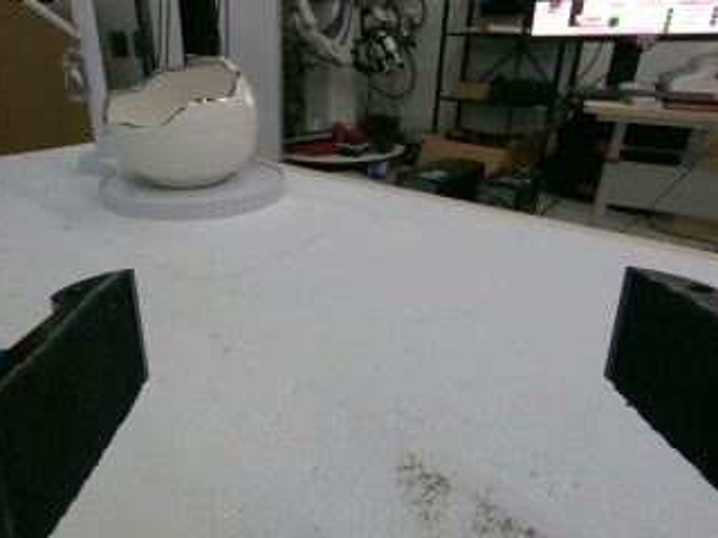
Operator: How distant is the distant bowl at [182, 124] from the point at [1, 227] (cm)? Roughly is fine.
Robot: 16 centimetres
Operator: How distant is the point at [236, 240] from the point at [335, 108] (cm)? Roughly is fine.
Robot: 308 centimetres
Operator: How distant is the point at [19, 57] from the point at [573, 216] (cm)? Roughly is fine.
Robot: 240 centimetres
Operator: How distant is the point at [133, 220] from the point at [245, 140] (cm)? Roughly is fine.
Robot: 12 centimetres
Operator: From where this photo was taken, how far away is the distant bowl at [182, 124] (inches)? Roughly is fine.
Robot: 14 inches
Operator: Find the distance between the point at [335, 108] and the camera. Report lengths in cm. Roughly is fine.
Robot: 324 centimetres
